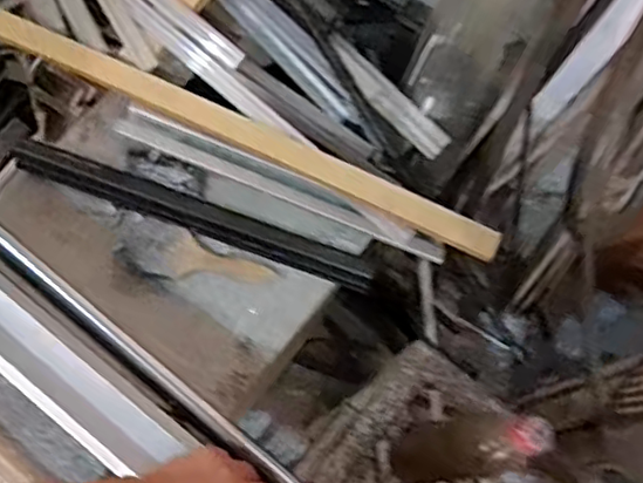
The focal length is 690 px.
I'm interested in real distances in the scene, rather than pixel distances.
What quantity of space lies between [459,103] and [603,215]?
1.116 feet

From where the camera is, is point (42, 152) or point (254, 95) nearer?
point (42, 152)

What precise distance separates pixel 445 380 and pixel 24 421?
1.656 ft

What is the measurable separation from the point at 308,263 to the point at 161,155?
23.0 cm

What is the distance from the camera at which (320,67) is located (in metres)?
1.014

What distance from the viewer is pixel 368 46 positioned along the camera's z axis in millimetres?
1149

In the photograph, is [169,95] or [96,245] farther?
[169,95]

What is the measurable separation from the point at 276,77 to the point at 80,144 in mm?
296

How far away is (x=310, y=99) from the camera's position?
101.6 cm

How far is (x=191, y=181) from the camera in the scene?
87.1cm

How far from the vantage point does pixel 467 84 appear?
926 mm

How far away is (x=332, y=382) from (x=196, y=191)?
687 mm

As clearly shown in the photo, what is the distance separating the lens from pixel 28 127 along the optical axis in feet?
4.333

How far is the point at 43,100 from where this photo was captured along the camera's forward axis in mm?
1085

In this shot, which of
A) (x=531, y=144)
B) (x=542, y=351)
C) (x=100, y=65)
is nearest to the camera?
(x=100, y=65)

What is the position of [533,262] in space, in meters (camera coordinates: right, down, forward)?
(0.369, 0.040, 1.281)

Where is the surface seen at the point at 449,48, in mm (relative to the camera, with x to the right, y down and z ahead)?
(147, -226, 876)

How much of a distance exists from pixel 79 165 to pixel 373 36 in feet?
1.726

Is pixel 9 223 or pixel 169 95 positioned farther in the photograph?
pixel 169 95

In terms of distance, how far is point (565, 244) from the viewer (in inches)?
49.30

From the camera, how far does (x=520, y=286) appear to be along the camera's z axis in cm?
131.1

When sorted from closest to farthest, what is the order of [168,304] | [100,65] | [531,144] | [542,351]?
[168,304]
[100,65]
[531,144]
[542,351]

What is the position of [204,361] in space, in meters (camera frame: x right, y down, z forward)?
(-0.139, 0.142, 0.799)
